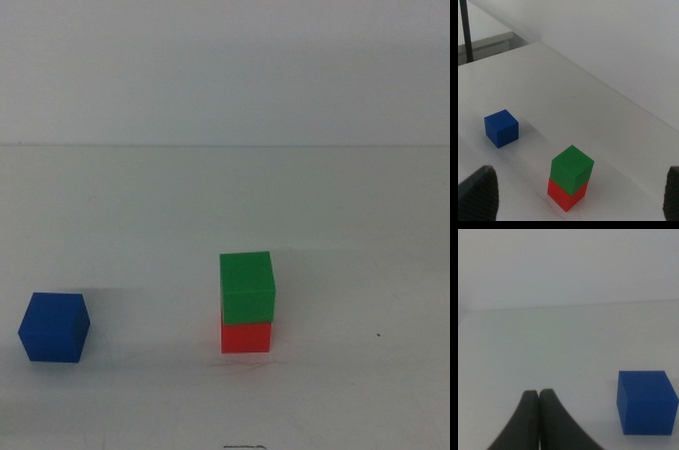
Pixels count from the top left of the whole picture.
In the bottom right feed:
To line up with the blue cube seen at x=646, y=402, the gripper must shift right.
